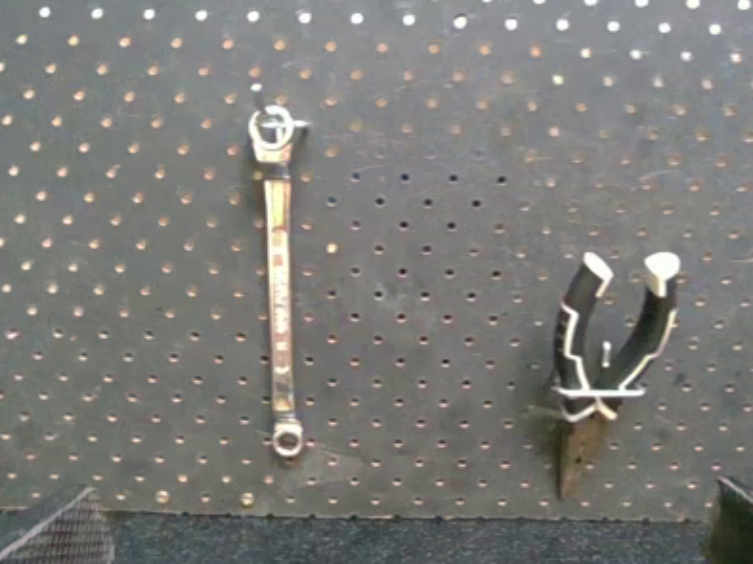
[INFO] lateral correction for the pegboard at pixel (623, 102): right
[INFO] gripper approach offset of the pegboard: 0.268 m
